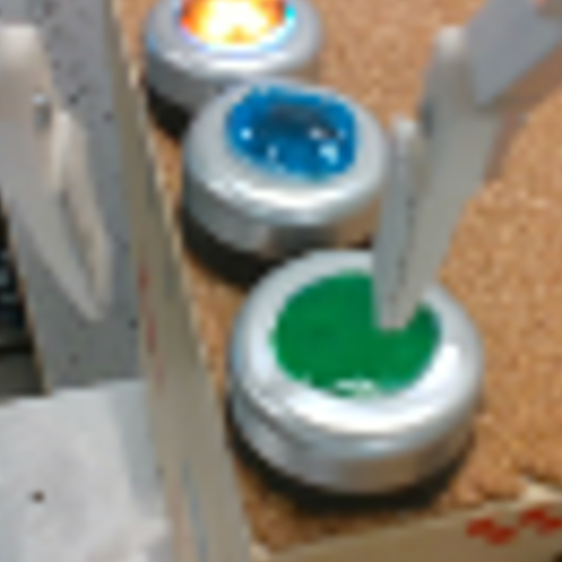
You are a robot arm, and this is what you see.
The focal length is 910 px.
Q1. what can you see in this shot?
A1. three round silver button-like things with coloured tops on a cork-like surface, plus pale gripper fingers and a whitish surface off to the side.

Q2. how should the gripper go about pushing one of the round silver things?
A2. press straight down gently on the middle of its top so it doesn't slide or tip.

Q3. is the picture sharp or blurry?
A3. pretty blurry and low-res

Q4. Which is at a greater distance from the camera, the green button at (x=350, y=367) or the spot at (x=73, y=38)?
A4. The spot at (x=73, y=38), I'd say.

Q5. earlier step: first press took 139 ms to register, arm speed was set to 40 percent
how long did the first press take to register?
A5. 139 ms

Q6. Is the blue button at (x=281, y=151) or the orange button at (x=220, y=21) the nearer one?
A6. Looks like the blue button.

